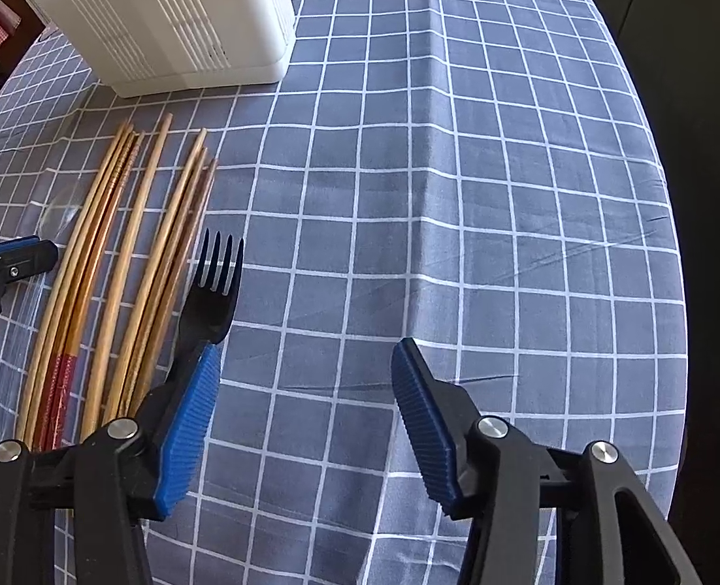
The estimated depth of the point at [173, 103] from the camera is 21.9 centimetres.
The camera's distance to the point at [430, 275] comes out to 17.3 centimetres.
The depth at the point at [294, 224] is 18.7 centimetres.
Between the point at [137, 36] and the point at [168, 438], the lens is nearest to the point at [168, 438].
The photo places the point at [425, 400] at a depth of 9.3 centimetres.
